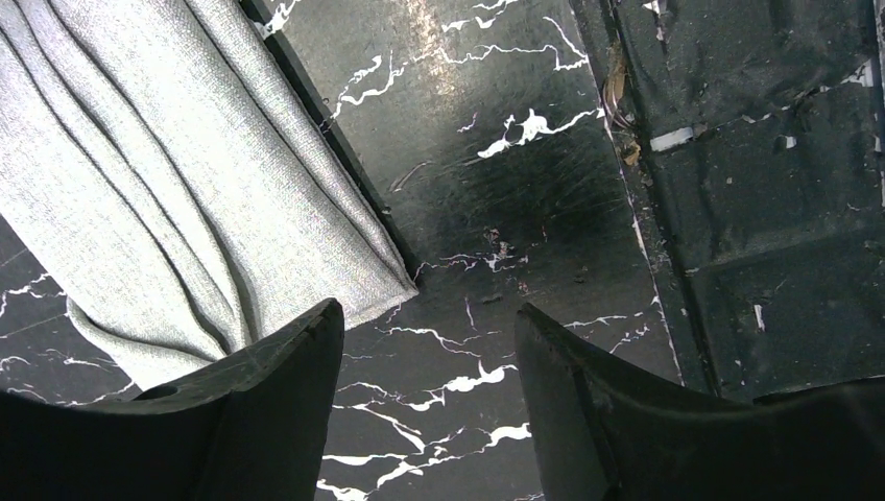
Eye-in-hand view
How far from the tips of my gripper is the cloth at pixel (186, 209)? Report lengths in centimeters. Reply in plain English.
Straight-line range from the fingertips to the cloth at pixel (186, 209): 12.0 centimeters.

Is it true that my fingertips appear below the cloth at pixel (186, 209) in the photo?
Yes.

